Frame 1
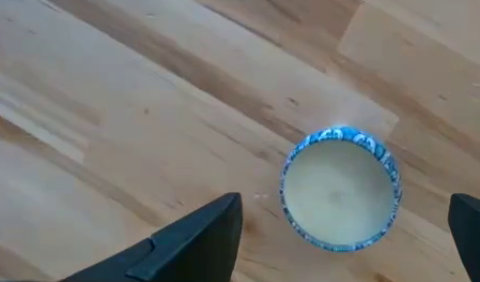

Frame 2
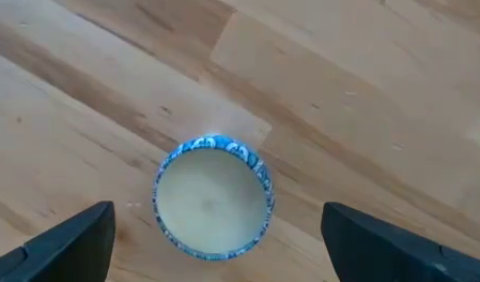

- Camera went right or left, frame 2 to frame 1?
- left
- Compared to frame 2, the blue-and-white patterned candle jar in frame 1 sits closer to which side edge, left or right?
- right
